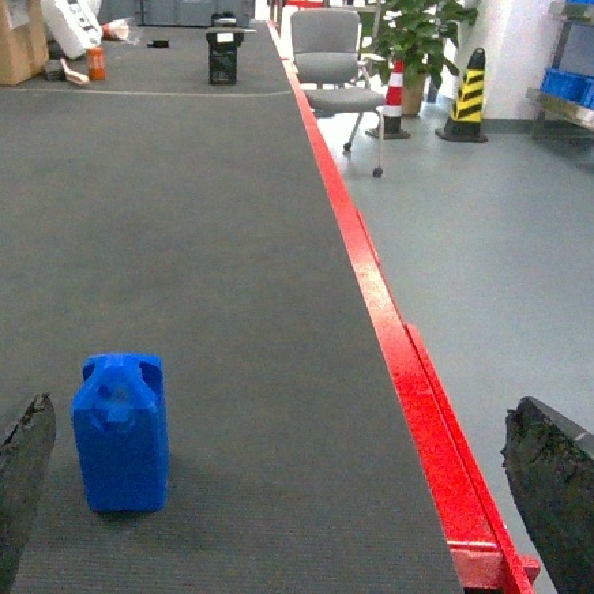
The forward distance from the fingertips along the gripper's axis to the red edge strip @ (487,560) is 0.11 m.
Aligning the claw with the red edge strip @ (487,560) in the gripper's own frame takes 0.14 m right and 0.22 m down.
